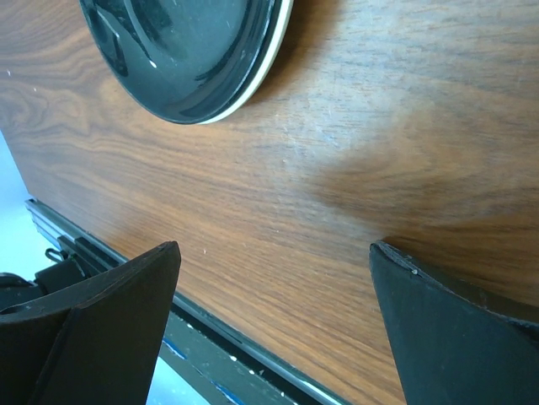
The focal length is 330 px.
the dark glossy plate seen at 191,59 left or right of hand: left
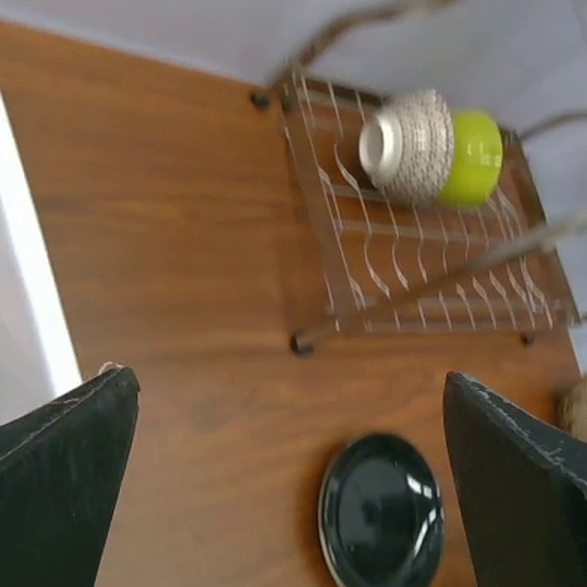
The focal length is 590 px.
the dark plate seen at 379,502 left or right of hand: right
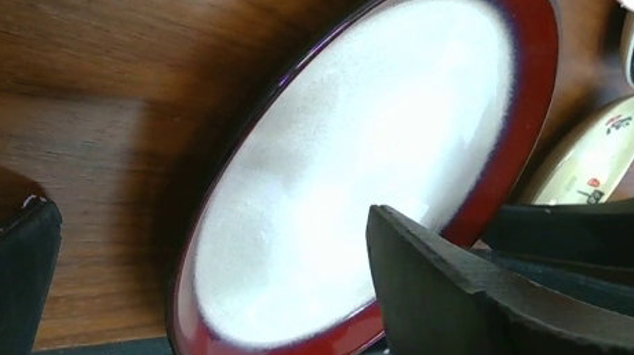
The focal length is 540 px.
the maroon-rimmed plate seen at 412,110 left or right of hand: right
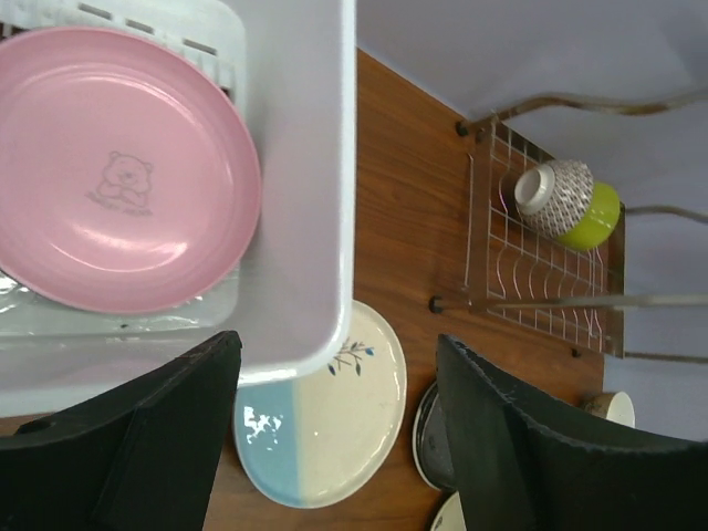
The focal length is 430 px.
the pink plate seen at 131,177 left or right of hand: left
